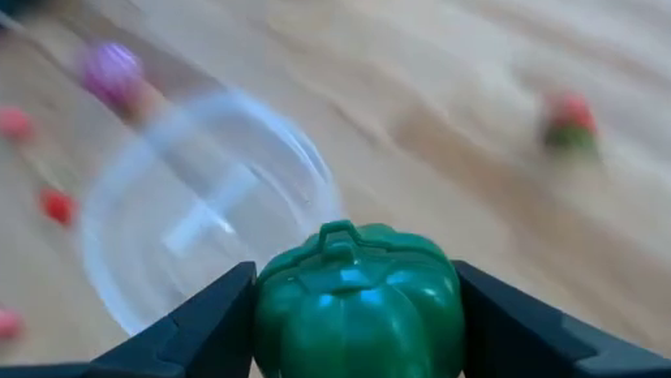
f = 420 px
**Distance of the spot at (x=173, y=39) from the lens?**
About 44.0 cm.

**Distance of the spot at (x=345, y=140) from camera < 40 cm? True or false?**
True.

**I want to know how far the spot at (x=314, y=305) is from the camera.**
About 8.0 cm.

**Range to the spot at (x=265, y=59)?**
About 40.1 cm.

